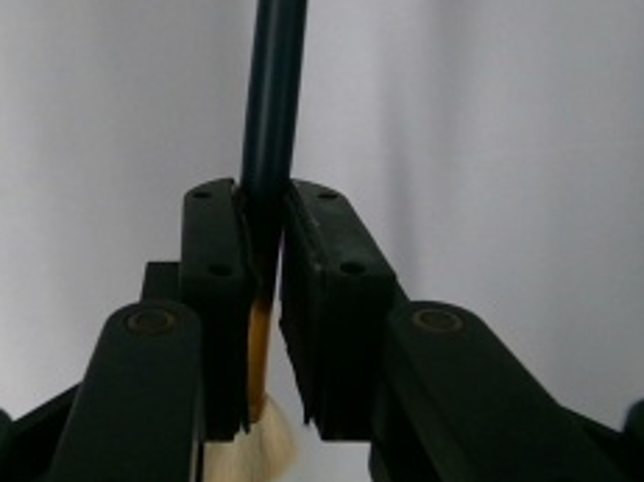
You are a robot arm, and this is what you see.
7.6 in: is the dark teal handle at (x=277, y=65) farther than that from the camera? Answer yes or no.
no

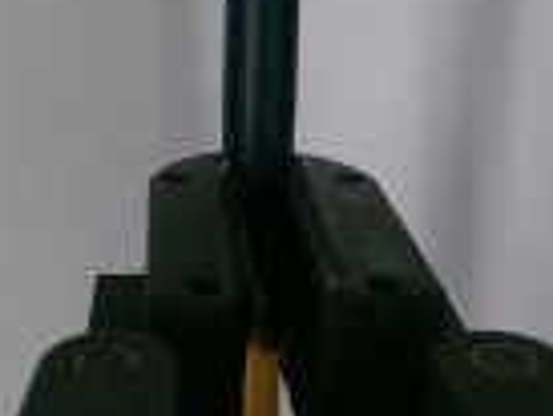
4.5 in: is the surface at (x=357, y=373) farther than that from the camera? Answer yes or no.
no

